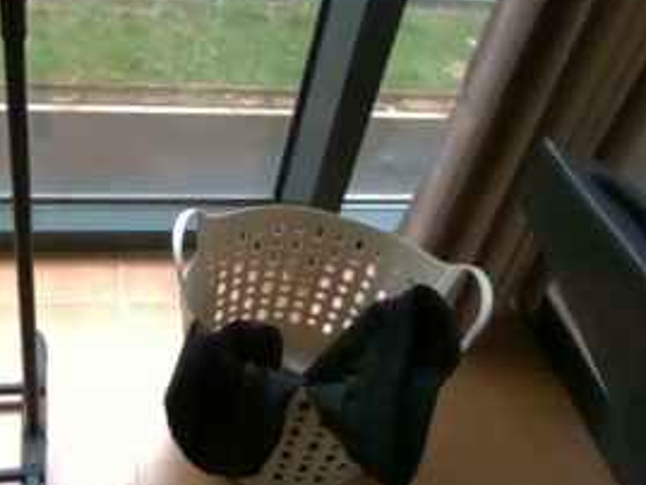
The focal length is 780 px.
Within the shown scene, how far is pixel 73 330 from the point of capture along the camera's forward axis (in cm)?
103.5

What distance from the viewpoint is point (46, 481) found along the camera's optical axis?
862 mm

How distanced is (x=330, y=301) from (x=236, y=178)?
472 mm

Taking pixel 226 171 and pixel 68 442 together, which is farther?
pixel 226 171

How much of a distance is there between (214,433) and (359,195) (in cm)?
75.7

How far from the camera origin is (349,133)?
128.1 cm

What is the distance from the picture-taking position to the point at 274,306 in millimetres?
1041

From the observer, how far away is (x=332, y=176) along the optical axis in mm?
1345

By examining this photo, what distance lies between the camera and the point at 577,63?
954mm

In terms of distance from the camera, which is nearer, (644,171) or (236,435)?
(236,435)

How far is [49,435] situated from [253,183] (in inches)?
26.67

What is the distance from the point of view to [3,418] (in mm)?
896

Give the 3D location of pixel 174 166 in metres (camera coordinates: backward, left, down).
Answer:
(-1.375, 0.270, -0.136)

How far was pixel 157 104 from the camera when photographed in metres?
1.27

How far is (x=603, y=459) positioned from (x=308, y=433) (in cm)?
53.0

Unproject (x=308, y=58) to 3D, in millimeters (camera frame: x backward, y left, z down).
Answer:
(-1272, 27, -300)

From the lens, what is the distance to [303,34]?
125.7 centimetres

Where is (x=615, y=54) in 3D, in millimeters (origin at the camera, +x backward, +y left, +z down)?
(-940, -326, -215)

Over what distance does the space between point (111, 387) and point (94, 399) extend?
31mm

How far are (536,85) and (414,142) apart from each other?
17.87 inches
